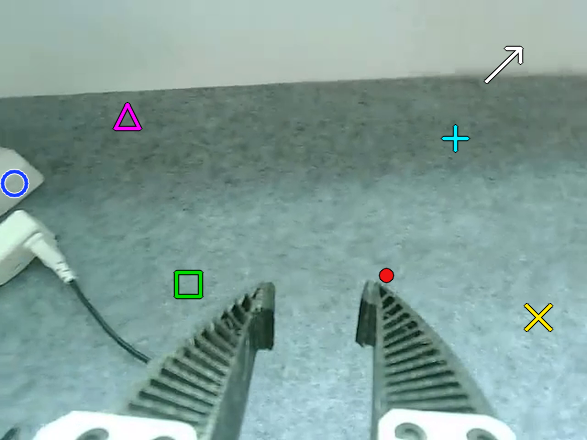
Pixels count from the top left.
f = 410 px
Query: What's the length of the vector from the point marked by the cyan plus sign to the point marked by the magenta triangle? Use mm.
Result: 290 millimetres
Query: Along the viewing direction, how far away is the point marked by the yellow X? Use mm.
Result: 315 millimetres
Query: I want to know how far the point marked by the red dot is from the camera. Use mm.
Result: 317 millimetres
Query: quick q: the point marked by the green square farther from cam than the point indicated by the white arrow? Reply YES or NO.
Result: NO
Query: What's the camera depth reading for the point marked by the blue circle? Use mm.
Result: 308 millimetres
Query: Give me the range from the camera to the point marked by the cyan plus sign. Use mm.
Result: 379 millimetres
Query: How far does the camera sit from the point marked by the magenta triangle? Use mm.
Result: 356 millimetres
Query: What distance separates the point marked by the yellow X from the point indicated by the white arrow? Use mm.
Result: 251 millimetres
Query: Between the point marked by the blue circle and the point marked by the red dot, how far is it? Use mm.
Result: 287 millimetres
